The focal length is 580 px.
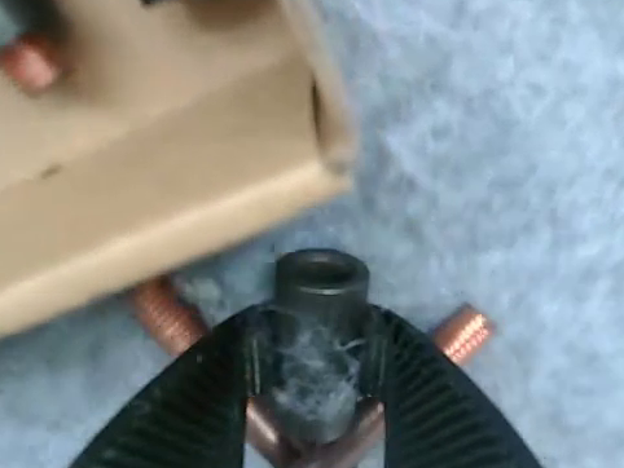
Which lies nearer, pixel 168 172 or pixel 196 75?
pixel 168 172

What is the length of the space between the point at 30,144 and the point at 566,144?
9.7 centimetres

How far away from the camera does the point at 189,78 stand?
0.327 ft

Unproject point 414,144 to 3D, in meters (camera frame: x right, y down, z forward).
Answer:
(0.019, -0.017, 0.106)

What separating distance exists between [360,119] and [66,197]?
0.05m

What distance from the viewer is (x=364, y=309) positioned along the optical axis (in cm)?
11.0

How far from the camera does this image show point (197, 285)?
121mm

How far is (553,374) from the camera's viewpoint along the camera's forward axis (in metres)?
0.13

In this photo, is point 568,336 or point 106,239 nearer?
point 106,239

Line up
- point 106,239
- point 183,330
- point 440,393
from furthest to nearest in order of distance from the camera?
point 183,330 > point 440,393 > point 106,239

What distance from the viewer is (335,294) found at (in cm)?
10.4

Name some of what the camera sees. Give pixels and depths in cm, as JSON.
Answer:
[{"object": "black sleeve", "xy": [321, 278], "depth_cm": 10.6}, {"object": "cardboard box", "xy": [118, 177], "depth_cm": 8.2}]

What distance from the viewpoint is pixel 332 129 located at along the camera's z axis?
5.6 centimetres

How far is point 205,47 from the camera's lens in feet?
0.32

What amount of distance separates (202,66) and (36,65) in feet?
0.08

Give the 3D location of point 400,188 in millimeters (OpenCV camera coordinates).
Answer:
(17, -9, 110)

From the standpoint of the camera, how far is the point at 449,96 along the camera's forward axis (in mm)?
102

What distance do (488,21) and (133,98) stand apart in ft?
0.20
